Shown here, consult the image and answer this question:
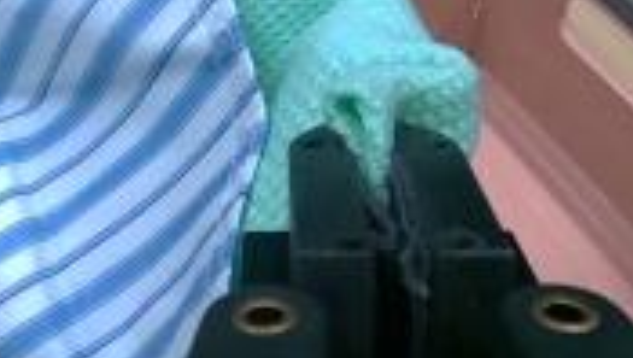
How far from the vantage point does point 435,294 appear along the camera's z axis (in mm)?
77

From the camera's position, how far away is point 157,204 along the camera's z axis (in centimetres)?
12.2

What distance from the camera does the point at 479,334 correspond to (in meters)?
0.078

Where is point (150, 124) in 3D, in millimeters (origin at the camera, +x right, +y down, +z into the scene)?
(-26, -9, 124)

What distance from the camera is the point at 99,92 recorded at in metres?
0.126

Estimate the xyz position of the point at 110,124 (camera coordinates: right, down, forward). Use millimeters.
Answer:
(-33, -9, 127)

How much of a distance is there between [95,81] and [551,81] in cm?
27.5

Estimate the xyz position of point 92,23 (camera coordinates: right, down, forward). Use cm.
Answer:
(-3.4, -2.4, 11.9)

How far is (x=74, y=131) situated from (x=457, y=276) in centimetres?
7.7

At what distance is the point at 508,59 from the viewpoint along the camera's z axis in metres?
0.377

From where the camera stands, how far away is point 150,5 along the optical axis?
116mm

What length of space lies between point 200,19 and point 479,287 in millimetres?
62

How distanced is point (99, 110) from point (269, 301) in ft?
0.221

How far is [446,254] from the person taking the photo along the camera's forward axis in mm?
77

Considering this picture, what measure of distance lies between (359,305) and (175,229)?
0.049 meters

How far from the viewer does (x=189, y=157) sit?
122mm

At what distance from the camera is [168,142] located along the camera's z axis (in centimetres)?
12.3
